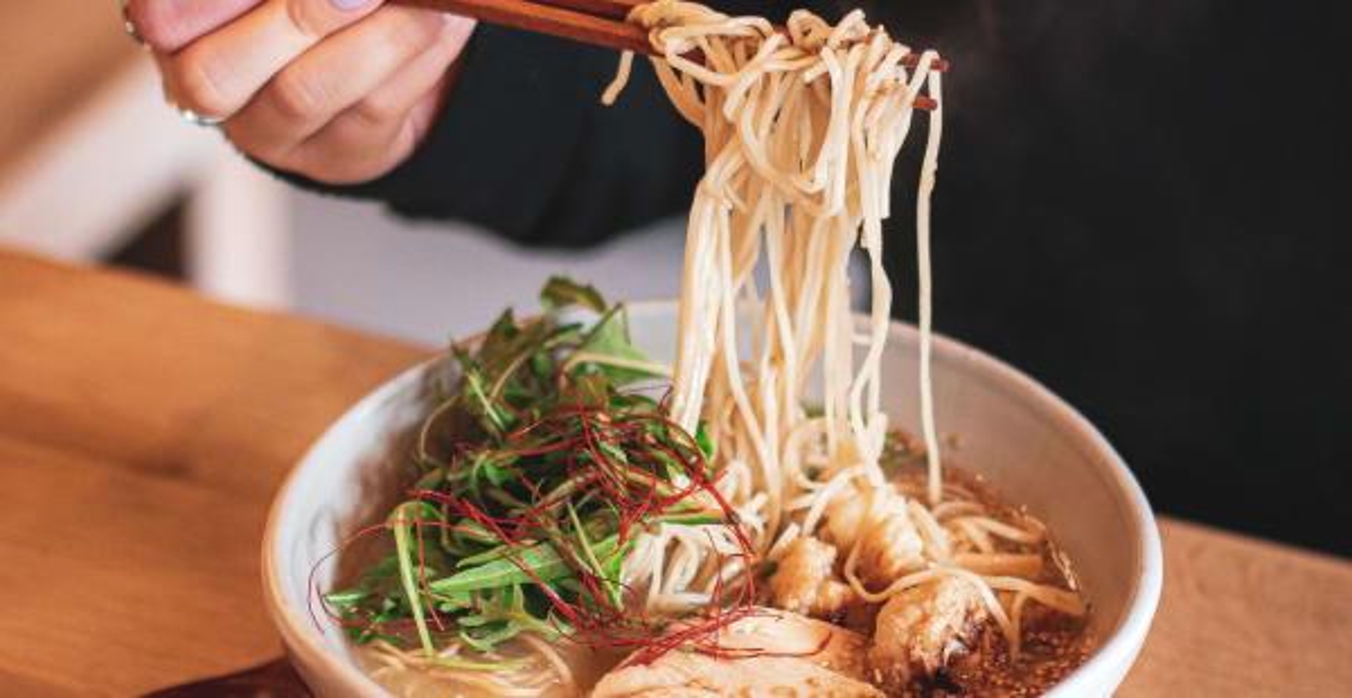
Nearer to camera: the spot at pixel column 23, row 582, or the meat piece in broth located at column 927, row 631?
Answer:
The meat piece in broth located at column 927, row 631 is the nearer one.
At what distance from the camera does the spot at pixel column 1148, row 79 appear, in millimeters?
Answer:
Roughly 517 millimeters.
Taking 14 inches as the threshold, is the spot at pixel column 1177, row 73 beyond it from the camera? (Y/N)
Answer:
Y
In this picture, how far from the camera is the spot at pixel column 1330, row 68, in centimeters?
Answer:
49.7 centimeters, roughly.
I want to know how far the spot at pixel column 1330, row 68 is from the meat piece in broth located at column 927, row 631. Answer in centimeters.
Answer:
My estimate is 24.0 centimeters.
